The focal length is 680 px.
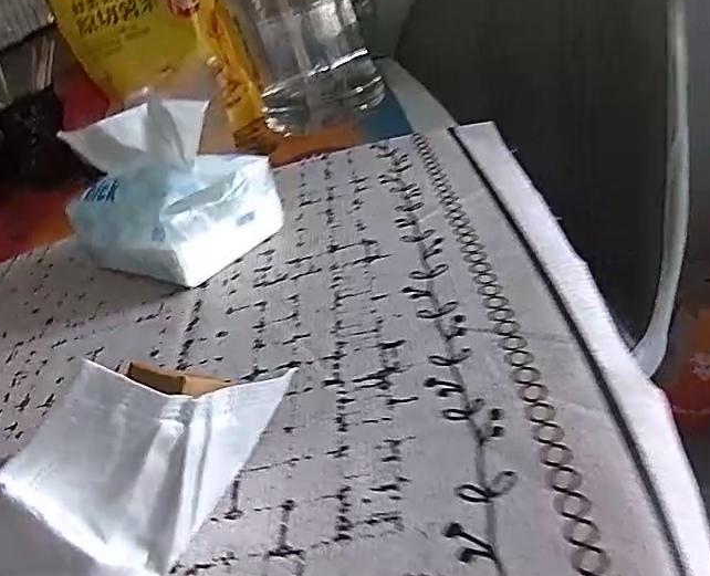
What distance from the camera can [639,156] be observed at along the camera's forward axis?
689mm

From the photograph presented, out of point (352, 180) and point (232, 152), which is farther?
point (232, 152)

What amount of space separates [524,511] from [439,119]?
452mm

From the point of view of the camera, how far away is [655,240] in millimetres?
704

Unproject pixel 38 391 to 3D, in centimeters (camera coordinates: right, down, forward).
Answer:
(-18.2, 5.5, 35.8)

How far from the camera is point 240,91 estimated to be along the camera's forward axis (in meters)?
0.690

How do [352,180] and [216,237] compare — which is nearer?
[216,237]

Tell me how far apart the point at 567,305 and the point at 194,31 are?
0.540 meters

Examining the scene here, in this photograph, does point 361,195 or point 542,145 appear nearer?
point 361,195

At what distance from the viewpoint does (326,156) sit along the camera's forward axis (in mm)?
567

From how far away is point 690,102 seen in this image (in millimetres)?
1033

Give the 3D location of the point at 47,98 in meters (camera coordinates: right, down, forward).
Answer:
(-0.398, -0.271, 0.825)

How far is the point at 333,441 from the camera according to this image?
260 millimetres

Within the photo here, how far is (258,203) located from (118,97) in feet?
1.201

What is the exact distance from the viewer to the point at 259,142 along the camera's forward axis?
67.2 cm

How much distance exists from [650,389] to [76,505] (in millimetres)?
223

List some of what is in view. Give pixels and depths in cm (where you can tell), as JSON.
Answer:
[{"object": "grey chair", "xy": [565, 87], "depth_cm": 81.5}, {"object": "white paper bag", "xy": [112, 485], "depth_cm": 19.8}, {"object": "clear jar", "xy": [311, 32]}, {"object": "tissue pack", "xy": [173, 209], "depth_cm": 39.7}]

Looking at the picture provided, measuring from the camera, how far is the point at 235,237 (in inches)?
16.79
